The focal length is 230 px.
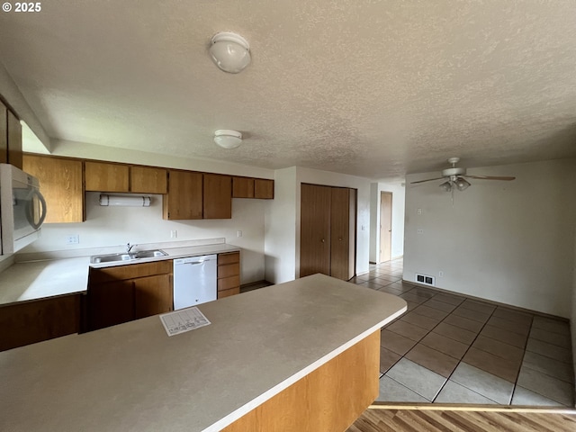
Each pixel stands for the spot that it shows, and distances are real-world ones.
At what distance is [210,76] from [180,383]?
1.49 metres

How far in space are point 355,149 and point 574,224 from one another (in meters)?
3.19

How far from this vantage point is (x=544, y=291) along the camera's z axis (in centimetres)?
335

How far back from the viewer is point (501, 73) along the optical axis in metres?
1.26

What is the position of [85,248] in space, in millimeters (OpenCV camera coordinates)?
(-2589, 419, 2885)

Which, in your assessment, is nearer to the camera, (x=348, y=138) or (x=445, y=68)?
(x=445, y=68)

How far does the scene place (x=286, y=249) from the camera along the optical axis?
413 cm

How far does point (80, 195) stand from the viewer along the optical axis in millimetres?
2598

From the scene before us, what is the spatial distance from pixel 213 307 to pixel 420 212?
15.0 feet

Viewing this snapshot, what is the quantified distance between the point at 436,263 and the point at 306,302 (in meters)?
4.09

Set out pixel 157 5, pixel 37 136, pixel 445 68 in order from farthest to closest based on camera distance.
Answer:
pixel 37 136 > pixel 445 68 > pixel 157 5

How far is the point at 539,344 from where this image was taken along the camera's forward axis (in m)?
2.66

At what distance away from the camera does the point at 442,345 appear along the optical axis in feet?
8.63

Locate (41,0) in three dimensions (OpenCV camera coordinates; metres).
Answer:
(-0.92, -0.80, 0.84)

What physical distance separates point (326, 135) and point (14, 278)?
3.18m

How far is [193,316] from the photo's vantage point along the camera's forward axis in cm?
123

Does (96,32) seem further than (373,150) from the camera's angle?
No

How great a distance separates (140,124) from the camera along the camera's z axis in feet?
6.90

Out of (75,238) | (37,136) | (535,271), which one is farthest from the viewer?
(535,271)

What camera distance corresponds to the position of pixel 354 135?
7.61ft

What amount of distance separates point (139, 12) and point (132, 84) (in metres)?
0.65

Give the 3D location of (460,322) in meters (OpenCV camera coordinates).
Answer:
(2.41, 1.49, 3.16)

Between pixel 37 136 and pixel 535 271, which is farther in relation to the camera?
pixel 535 271
